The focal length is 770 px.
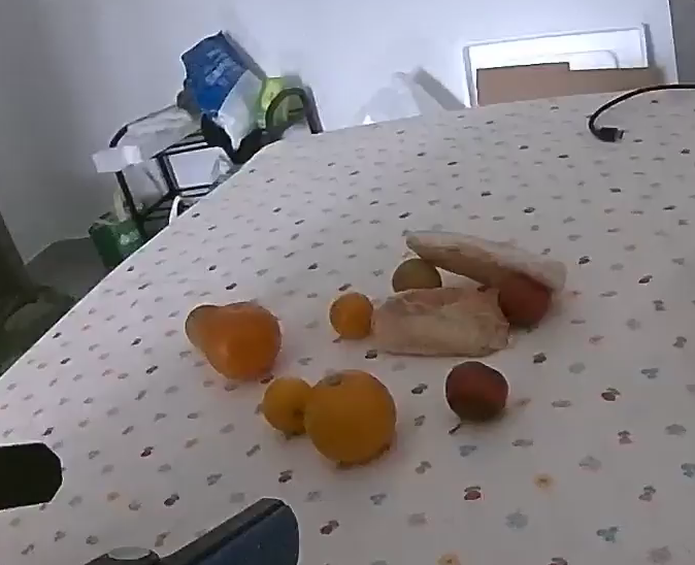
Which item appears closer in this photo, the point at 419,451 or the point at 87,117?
the point at 419,451

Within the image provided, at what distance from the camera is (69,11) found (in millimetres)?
2343

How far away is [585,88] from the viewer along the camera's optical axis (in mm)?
1741

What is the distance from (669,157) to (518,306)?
21.2 centimetres

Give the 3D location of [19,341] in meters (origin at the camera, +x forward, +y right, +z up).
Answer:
(2.430, -1.120, -0.179)

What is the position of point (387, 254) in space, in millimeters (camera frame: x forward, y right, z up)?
(487, 25, 18)

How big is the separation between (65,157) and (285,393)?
2592 mm

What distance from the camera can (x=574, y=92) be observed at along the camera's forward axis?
1.75 meters

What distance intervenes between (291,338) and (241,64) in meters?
1.84

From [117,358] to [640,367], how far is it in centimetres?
32.0

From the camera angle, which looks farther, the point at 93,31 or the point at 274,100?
the point at 93,31

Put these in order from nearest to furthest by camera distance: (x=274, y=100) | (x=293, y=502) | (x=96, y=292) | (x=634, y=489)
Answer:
(x=634, y=489) → (x=293, y=502) → (x=96, y=292) → (x=274, y=100)

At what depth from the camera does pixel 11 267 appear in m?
2.77

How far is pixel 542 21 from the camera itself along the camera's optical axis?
5.848 ft

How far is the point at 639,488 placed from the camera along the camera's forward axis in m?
0.26

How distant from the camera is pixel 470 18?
1855mm

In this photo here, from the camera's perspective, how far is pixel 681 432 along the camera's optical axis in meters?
0.27
